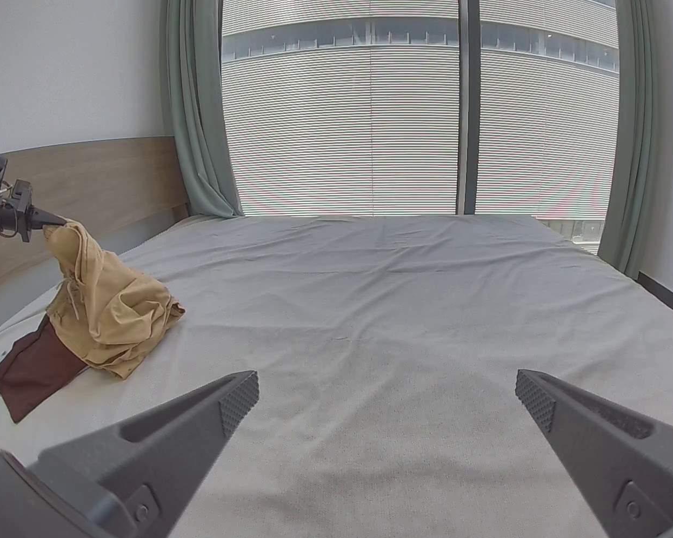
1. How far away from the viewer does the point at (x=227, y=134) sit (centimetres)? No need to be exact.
Roughly 147 centimetres
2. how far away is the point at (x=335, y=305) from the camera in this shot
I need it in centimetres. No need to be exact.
Roughly 68 centimetres
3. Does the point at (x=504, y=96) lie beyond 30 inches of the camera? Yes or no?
Yes
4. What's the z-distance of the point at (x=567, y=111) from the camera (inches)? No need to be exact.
Roughly 41 inches
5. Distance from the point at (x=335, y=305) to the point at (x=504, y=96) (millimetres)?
Roughly 1345 millimetres
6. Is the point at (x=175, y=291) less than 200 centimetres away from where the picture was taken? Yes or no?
Yes
